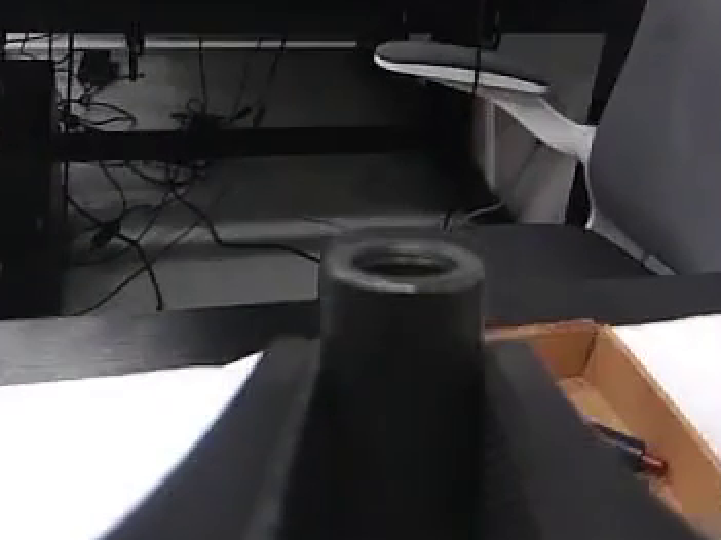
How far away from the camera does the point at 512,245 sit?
1.39 m

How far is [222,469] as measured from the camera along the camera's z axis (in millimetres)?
88

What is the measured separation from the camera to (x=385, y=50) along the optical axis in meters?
1.36

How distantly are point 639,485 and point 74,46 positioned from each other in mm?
2872

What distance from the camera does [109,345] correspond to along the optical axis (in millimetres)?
671

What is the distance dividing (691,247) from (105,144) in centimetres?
138.9

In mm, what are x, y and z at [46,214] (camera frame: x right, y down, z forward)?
(-522, -94, 1707)

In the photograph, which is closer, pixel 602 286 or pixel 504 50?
pixel 602 286

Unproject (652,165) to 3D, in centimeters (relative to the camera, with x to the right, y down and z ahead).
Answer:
(37.1, -13.3, 127.7)

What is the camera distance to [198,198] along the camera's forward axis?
2177mm

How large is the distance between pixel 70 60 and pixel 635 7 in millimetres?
1709

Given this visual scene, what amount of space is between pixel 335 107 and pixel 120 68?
0.66 m

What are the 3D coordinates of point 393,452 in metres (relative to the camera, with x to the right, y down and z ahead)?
(0.003, 0.018, 0.107)

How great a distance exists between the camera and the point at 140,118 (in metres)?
2.46

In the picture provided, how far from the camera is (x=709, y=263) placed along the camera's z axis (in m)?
1.16

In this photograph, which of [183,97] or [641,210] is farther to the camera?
[183,97]

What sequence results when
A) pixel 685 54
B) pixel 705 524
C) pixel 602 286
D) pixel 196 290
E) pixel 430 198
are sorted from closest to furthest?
pixel 705 524
pixel 602 286
pixel 685 54
pixel 196 290
pixel 430 198

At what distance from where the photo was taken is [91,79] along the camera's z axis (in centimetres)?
265.3

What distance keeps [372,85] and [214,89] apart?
408 millimetres

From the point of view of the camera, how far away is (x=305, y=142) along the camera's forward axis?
2.32 m

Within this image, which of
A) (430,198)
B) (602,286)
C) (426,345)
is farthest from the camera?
(430,198)

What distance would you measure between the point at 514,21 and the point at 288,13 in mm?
334

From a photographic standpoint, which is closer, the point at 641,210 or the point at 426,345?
the point at 426,345
